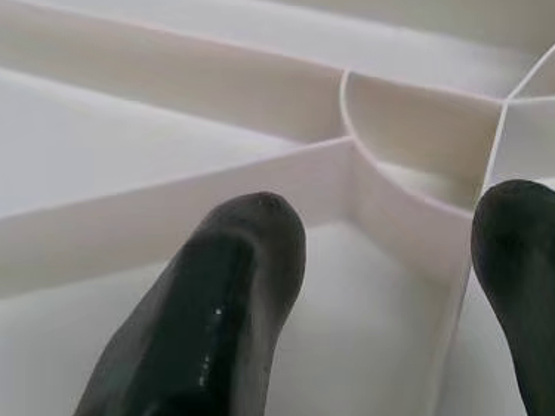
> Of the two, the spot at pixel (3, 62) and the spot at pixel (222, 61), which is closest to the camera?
Depth-wise, of the spot at pixel (3, 62) and the spot at pixel (222, 61), the nearer is the spot at pixel (222, 61).
